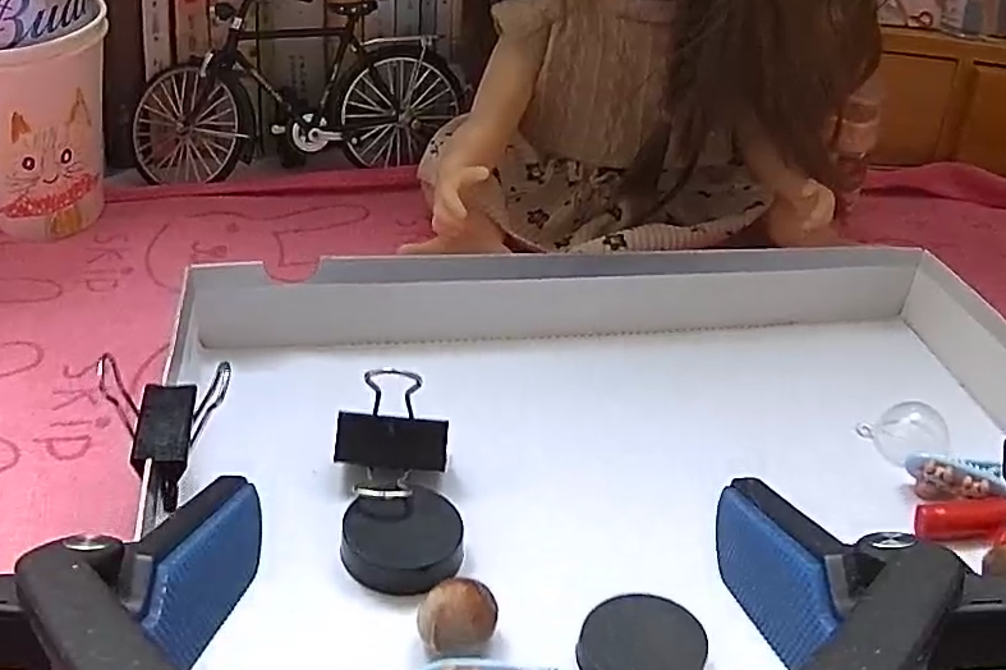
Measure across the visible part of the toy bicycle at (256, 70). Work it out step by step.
Real size ≈ 15.0 cm
Endpoints: (149, 80), (438, 54)
Size in the image = √((438 - 149)² + (80 - 54)²) = 290 px
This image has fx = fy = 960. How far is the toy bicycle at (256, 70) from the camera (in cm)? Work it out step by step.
Depth = focal length × real size / size in the image = 960 × 15.0 / 290 = 49.7 cm
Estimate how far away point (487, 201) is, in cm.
40.6
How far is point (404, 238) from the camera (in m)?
0.432
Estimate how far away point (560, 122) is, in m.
0.426
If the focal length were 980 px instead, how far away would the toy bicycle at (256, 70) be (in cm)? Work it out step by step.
Depth = focal length × real size / size in the image = 980 × 15.0 / 290 = 50.7 cm
